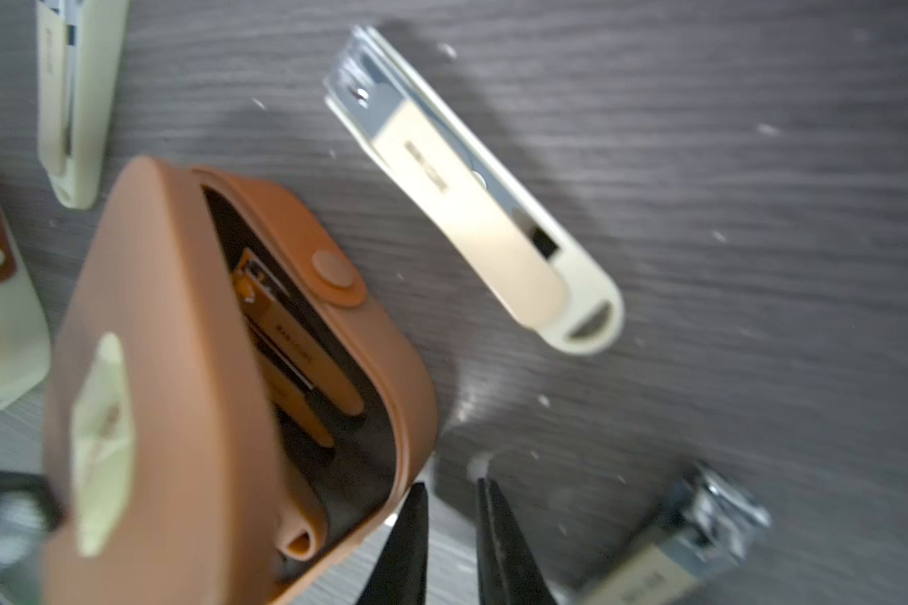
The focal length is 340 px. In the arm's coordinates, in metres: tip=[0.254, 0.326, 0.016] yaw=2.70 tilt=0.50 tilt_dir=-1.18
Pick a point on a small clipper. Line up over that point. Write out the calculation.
Small clipper: pixel (557, 292)
Where the gripper would land: (471, 489)
Gap right in the picture: about 0.023 m
Gap up in the picture: about 0.055 m
Picture right, in the arm's axes = (cos(yaw), sin(yaw)) = (cos(2.70), sin(2.70)) = (-0.904, 0.427)
Picture up, in the arm's axes = (-sin(yaw), cos(yaw)) = (-0.427, -0.904)
Move = gap right * picture right + gap up * picture up = 0.023 * (-0.904, 0.427) + 0.055 * (-0.427, -0.904) = (-0.044, -0.040) m
New position = tip + move = (0.254, 0.326) + (-0.044, -0.040) = (0.210, 0.286) m
Length of the move = sqrt((-0.044)^2 + (-0.040)^2) = 0.059 m
Already lined up (within 0.02 m)? 0.059 >= 0.02, so no
